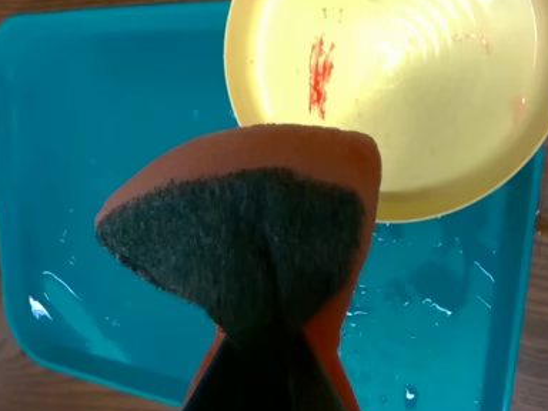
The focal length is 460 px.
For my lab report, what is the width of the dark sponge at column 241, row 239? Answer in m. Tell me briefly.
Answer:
0.035 m
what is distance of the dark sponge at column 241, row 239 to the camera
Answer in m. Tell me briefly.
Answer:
Around 0.083 m.
